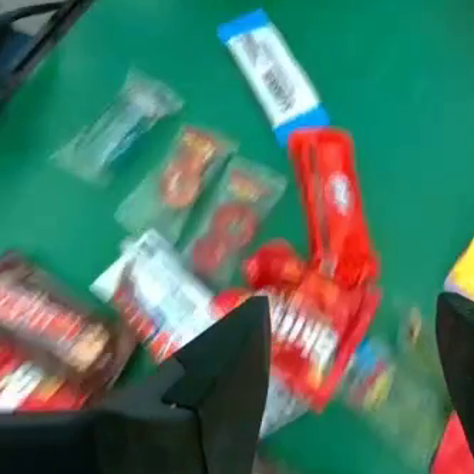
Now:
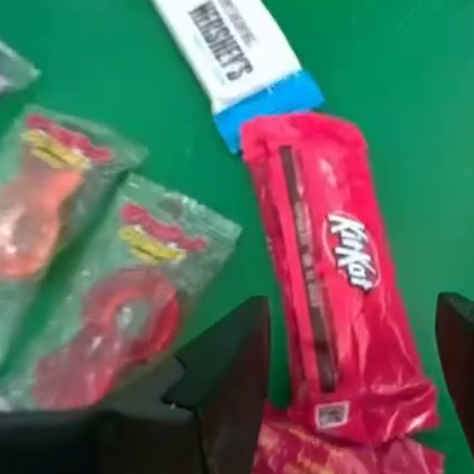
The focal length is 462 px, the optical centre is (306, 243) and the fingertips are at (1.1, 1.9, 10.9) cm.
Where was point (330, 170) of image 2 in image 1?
[332, 158]
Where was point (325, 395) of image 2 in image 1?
[325, 254]
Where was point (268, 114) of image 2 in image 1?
[302, 129]
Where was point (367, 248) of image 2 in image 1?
[347, 196]
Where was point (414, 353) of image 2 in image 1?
[368, 240]
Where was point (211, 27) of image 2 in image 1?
[272, 84]
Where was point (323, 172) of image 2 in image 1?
[328, 159]
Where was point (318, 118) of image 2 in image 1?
[327, 131]
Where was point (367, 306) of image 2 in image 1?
[345, 221]
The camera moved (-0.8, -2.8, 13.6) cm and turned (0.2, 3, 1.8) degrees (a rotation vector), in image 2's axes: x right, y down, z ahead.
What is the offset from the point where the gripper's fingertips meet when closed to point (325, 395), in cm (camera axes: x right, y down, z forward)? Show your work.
Same point in image 1: (325, 254)
Lens distortion: small
Without the rotation = (325, 254) rotated by (-0.2, -3, -1.8) degrees = (301, 255)
Shift in y = 255 - 395 = -140 px
Pixels from centre = 255 - 243 = 12 px
Depth = (focal length · move down - pixels from centre · move ahead) / shift = (462 · (-2.8) - 12 · 13.6) / (-140) = (-1293.6 - 163.2) / (-140) = -1456.8 / (-140) = 10.4 cm
Right of the camera = (x - centre x) · depth / focal length = (325 - 306) · 10.4 / 462 = 0.4 cm
Down from the camera = (y - centre y) · depth / focal length = (395 - 243) · 10.4 / 462 = 3.4 cm
Offset = (right, down, depth) - fingertips = (0.4, 3.4, 10.4) - (1.1, 1.9, 10.9) = (-0.7, 1.5, -0.5) cm
If I closed now, would that point be between the fingertips? maybe
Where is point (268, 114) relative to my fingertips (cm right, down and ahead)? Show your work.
Same point in image 1: (302, 129)
Lens distortion: small
Without the rotation = (302, 129) rotated by (-0.2, -3, -1.8) degrees = (274, 131)
Shift in y = 131 - 114 = 17 px
Pixels from centre = 131 - 243 = -112 px
Depth = (focal length · move down - pixels from centre · move ahead) / shift = (462 · (-2.8) - (-112) · 13.6) / 17 = (-1293.6 - (-1523.2)) / 17 = 229.6 / 17 = 13.5 cm
Right of the camera = (x - centre x) · depth / focal length = (268 - 306) · 13.5 / 462 = -1.1 cm
Down from the camera = (y - centre y) · depth / focal length = (114 - 243) · 13.5 / 462 = -3.8 cm
Offset = (right, down, depth) - fingertips = (-1.1, -3.8, 13.5) - (1.1, 1.9, 10.9) = (-2.2, -5.7, 2.6) cm
If I closed now, would that point be between the fingertips? no
